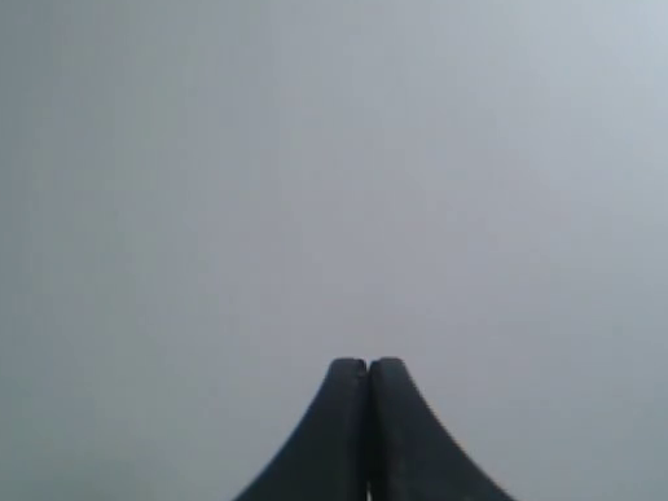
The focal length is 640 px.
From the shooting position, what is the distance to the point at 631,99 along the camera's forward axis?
43.2 cm

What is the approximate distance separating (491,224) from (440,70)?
0.111 metres

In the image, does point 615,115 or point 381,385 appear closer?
point 381,385

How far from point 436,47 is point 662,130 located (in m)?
0.167

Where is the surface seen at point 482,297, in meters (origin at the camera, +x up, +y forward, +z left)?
(-0.032, 0.441, -0.103)

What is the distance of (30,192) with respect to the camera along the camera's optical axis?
1.424 feet

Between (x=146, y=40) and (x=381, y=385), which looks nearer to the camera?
(x=381, y=385)

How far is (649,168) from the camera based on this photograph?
436mm

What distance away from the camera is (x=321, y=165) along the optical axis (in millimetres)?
434

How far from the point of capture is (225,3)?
1.409 ft

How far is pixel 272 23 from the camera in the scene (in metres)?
0.430

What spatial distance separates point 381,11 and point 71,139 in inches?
8.83

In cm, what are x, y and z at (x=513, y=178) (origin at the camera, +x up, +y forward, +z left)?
(5.0, 43.5, -12.4)

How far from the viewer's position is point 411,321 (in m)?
0.440

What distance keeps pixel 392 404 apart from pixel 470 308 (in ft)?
1.167

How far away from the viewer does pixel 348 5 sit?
16.91 inches

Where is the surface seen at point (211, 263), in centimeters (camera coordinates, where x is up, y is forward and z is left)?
(-0.9, 43.6, 8.2)

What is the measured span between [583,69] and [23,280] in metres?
0.403

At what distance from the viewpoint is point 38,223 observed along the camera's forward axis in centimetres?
43.5

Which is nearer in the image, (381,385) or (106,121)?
(381,385)

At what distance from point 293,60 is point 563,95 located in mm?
187
